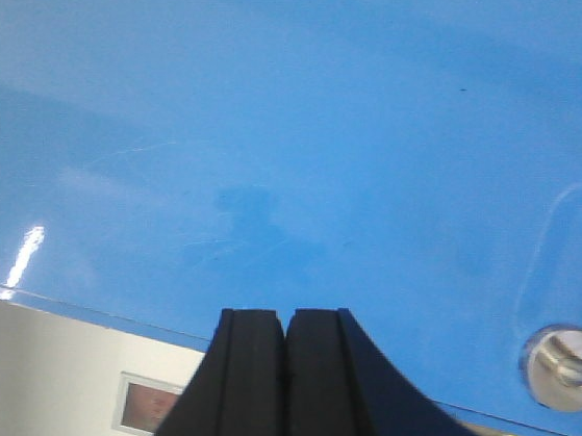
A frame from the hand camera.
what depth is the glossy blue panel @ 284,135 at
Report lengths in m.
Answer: About 0.273 m.
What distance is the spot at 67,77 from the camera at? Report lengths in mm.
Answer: About 270 mm.
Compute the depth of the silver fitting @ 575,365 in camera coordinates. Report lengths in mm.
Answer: About 265 mm.
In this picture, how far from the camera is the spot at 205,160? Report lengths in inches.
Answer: About 10.6 in.
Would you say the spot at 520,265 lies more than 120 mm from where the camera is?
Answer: Yes.
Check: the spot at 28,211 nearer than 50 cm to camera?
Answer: Yes.
